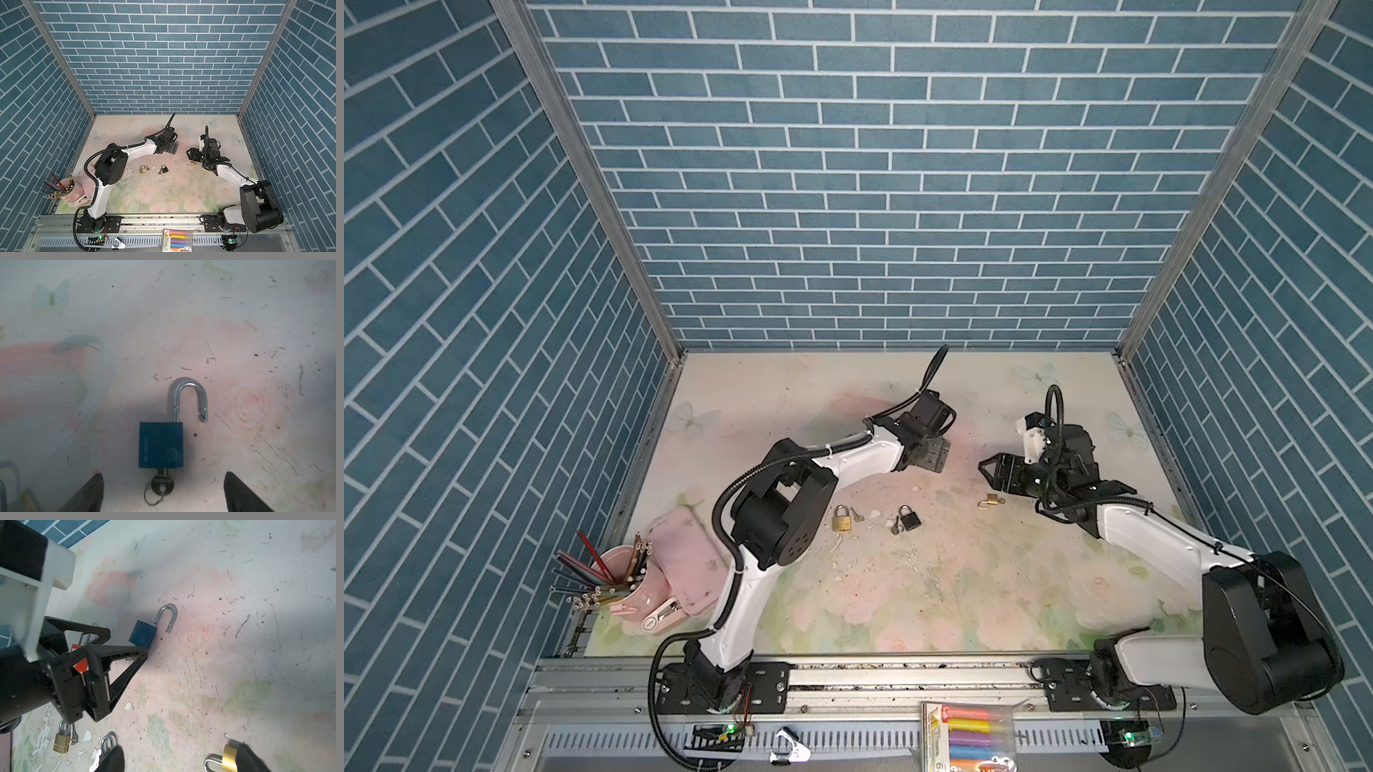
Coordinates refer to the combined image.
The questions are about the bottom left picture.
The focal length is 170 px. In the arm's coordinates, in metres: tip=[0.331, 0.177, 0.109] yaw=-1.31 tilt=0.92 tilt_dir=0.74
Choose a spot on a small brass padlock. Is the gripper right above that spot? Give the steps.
Small brass padlock: pixel (229, 761)
Spot straight below the gripper: (223, 737)
Offset right in the picture ~ 0.005 m
Offset up in the picture ~ -0.019 m
Picture right, in the arm's axes = (cos(yaw), sin(yaw)) = (cos(-1.31), sin(-1.31)) = (0.258, -0.966)
Picture up, in the arm's axes = (-sin(yaw), cos(yaw)) = (0.966, 0.258)
Move = offset right * picture right + offset up * picture up = 0.005 * (0.258, -0.966) + (-0.019) * (0.966, 0.258) = (-0.017, -0.010) m
New position = tip + move = (0.331, 0.177) + (-0.017, -0.010) = (0.314, 0.167) m
Length of the move = sqrt((-0.017)**2 + (-0.010)**2) = 0.01972 m
Lined up (within 0.02 m)? 0.01972 < 0.02, so yes
